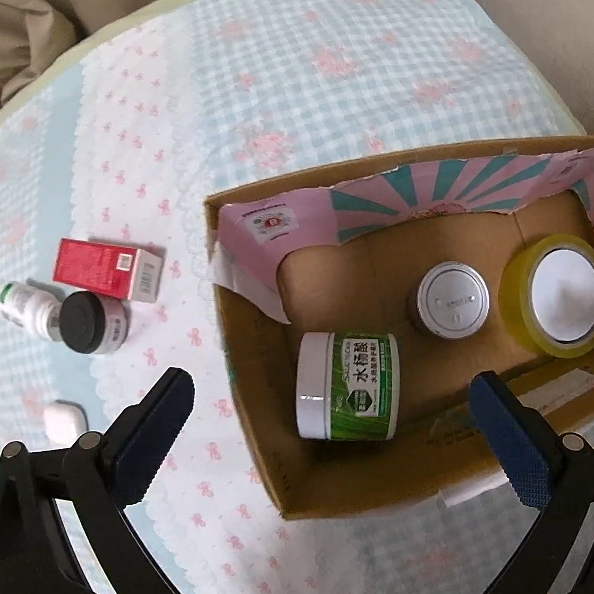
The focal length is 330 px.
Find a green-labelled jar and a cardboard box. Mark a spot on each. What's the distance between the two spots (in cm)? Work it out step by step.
Green-labelled jar: pixel (347, 385), depth ≈ 16.5 cm
Cardboard box: pixel (439, 159), depth ≈ 16.4 cm
Gap in the image plane ≈ 13.2 cm
Depth gap = 16.5 − 16.4 = 0.1 cm
Distance = √(gap in the image plane² + depth gap²) = √(13.2² + 0.1²) = 13.2 cm
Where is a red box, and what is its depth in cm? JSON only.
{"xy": [107, 270], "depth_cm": 21.8}
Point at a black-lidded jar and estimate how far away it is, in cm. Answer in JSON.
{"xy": [91, 323], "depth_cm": 20.7}
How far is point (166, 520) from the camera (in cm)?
21.1
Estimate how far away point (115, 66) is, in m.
0.301
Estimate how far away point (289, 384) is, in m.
0.196
